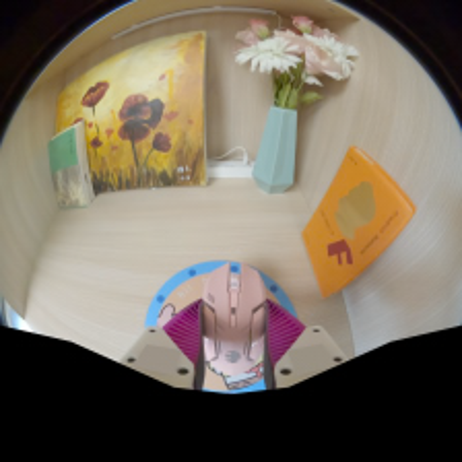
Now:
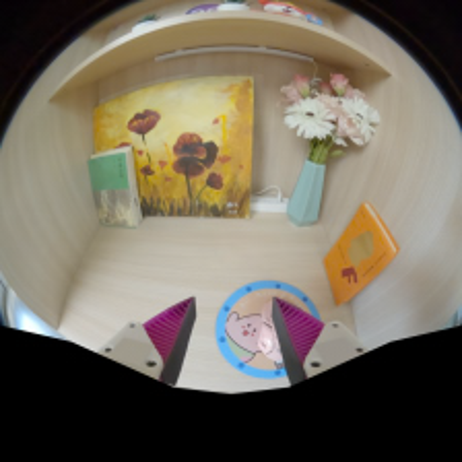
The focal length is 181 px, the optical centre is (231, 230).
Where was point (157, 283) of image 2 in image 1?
[94, 265]
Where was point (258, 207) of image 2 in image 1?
[219, 172]
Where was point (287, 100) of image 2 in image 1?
[244, 45]
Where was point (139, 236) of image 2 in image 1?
[87, 214]
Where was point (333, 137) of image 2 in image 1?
[302, 74]
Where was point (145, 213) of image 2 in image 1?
[97, 190]
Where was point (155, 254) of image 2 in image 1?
[97, 233]
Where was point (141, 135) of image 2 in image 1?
[91, 107]
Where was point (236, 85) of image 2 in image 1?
[185, 40]
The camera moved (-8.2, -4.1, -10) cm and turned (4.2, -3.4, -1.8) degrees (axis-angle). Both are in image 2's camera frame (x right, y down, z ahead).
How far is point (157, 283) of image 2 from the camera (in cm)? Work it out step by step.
Match in image 1: (94, 265)
Lens distortion: too large to triangulate
Depth by eye ~ 37.5 cm
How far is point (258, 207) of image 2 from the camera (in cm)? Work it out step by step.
Match in image 1: (219, 172)
Lens distortion: small
Without the rotation = (219, 172) rotated by (-4.2, 3.4, 1.8) degrees = (231, 186)
Shift in x = 231 - 258 = -27 px
Pixels from centre = 231 - 231 = 0 px
Depth = (focal length * move right - pixels from centre * move ahead) / shift = (181 * (-8.2) - 0 * (-10)) / (-27) = (-1484.2 - 0) / (-27) = -1484.2 / (-27) = 55.0 cm
